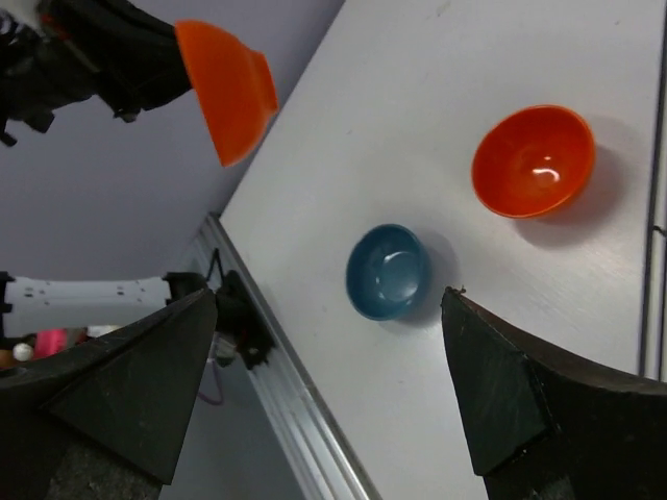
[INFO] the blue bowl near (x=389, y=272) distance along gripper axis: 23.2 centimeters
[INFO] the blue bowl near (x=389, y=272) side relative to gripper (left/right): right
